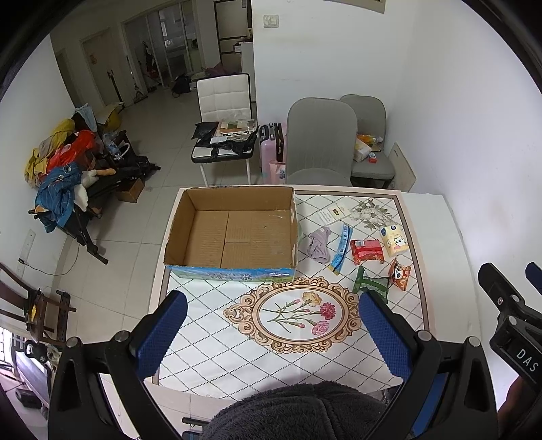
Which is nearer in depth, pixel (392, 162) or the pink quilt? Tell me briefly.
I can't answer that: there isn't a pink quilt in the photo.
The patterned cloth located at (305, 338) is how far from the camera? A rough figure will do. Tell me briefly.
The camera is 48 cm from the patterned cloth located at (305, 338).
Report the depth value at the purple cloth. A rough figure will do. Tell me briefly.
The camera is 62 cm from the purple cloth.
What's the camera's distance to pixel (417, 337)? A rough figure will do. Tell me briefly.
7 cm or so.
